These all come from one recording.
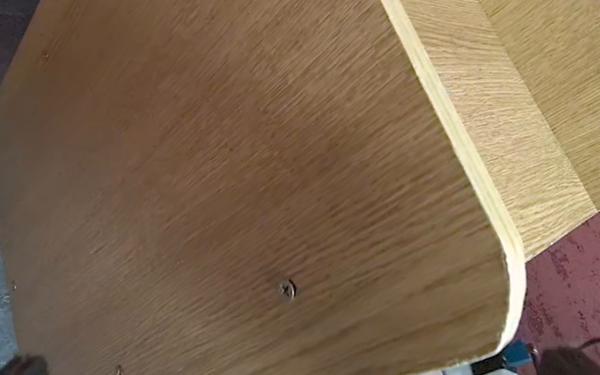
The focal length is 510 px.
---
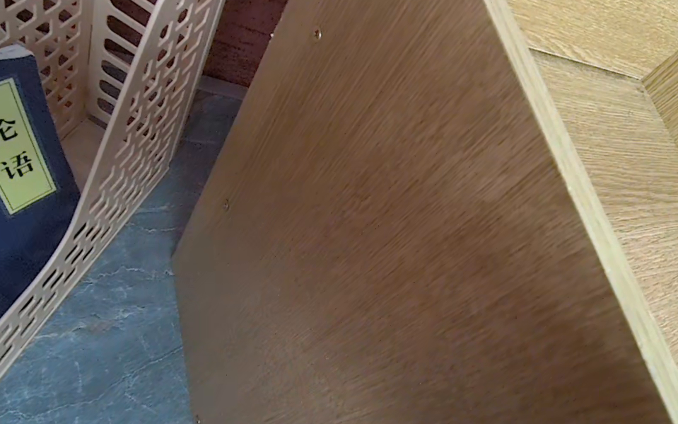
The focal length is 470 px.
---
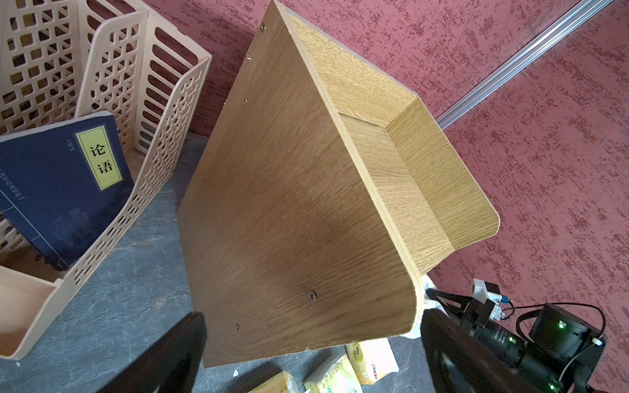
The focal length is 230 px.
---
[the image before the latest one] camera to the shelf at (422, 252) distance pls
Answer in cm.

16.5

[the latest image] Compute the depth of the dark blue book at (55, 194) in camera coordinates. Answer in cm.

28.0

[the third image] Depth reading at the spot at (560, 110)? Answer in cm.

59.0

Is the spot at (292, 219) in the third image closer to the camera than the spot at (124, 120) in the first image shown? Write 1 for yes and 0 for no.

1

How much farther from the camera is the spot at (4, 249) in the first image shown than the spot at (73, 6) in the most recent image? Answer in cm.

14.4

